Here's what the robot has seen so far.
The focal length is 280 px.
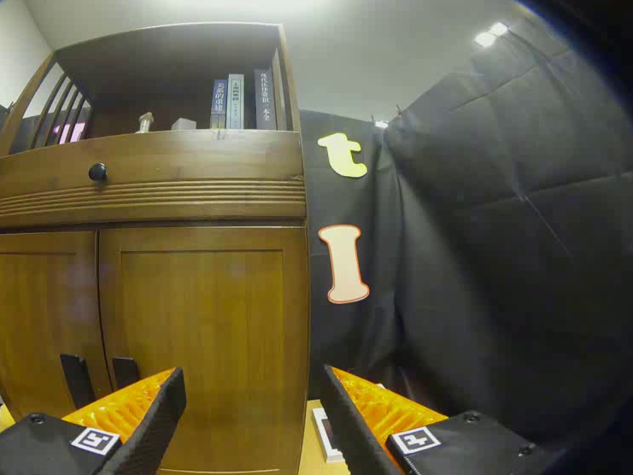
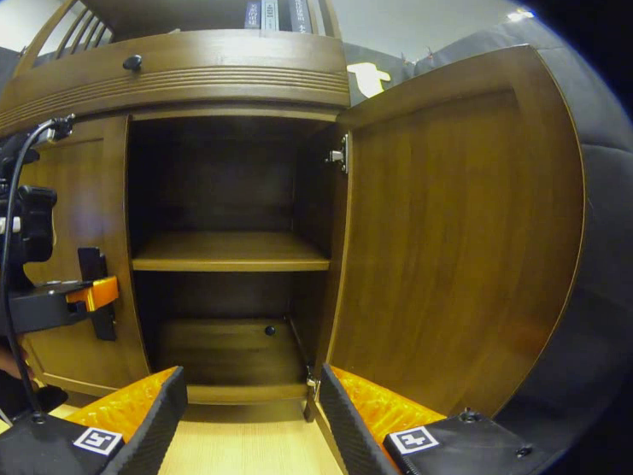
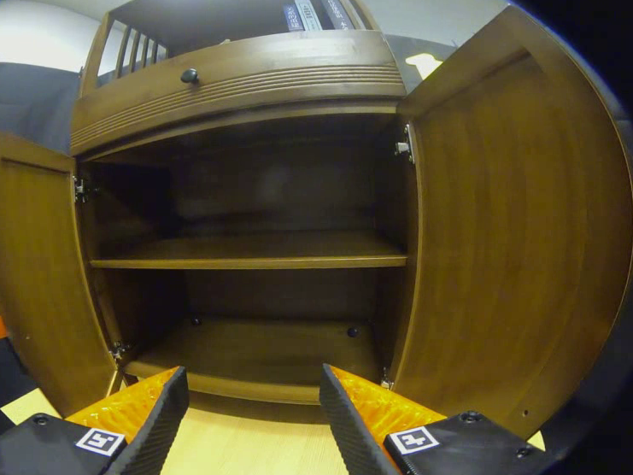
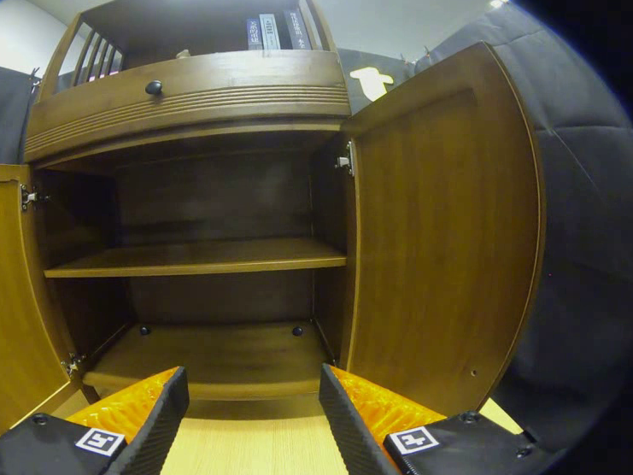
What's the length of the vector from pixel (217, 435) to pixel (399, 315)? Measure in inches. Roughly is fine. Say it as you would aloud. seventeen inches
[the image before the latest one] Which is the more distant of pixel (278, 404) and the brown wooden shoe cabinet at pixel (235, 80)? pixel (278, 404)
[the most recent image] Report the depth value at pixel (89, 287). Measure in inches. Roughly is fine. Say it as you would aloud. eighteen inches
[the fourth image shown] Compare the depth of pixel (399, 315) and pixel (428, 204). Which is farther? pixel (399, 315)
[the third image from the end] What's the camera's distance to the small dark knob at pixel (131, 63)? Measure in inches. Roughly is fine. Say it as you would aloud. eight inches
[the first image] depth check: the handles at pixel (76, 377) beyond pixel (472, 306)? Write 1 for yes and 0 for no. 0
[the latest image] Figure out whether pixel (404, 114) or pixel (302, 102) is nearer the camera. pixel (404, 114)
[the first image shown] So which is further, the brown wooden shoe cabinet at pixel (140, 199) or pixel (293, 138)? pixel (293, 138)
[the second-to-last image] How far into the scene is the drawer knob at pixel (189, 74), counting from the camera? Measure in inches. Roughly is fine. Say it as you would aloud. eleven inches
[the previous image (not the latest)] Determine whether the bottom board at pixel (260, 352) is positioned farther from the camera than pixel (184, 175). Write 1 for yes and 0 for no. 0
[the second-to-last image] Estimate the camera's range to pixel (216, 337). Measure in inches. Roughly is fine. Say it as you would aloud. twenty-four inches
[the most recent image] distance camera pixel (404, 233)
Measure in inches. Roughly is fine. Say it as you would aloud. ten inches
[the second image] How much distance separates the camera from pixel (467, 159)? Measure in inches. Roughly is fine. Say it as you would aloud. six inches
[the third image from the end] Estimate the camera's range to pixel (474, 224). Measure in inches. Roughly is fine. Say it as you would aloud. six inches
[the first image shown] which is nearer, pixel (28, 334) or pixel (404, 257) pixel (28, 334)
